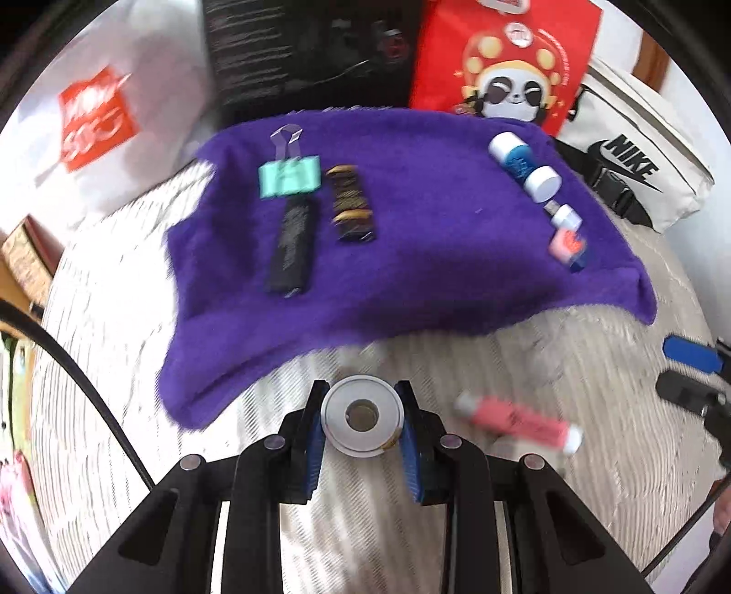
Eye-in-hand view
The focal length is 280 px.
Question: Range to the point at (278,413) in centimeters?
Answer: I'd say 13.3 cm.

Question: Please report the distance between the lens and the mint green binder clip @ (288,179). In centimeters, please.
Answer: It's about 18.7 cm away.

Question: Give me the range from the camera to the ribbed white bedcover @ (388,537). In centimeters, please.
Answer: Depth: 10.6 cm.

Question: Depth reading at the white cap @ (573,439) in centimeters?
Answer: Depth: 11.7 cm.

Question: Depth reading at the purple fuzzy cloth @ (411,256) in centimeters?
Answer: I'd say 17.2 cm.

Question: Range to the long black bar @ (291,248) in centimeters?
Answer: Approximately 15.8 cm.

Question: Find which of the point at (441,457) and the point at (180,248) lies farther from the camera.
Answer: It would be the point at (180,248).

